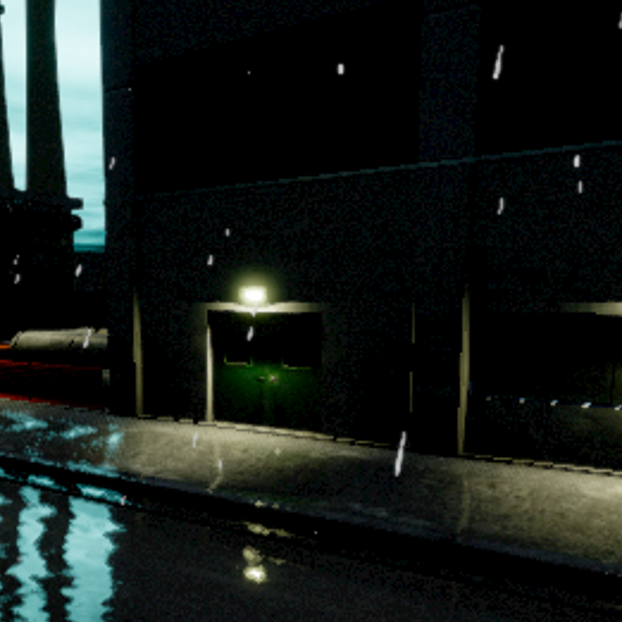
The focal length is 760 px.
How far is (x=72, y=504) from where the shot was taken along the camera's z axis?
10.3 metres

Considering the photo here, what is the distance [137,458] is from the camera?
14.4 metres

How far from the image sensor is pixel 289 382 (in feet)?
52.5

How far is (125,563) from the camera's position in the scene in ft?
25.8

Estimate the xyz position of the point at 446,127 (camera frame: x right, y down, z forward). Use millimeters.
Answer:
(2245, -2992, 13873)

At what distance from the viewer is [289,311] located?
51.8 feet

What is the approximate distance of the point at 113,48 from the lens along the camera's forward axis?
18119mm

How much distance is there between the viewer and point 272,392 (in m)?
16.2

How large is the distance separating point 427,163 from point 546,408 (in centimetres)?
469

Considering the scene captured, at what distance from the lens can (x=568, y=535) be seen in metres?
10.1

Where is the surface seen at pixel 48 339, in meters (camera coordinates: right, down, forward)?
(-7.68, 0.92, 21.74)

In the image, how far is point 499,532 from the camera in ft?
33.2

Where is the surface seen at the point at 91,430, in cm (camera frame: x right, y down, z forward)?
(-488, 269, 1631)

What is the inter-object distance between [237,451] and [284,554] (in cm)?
580
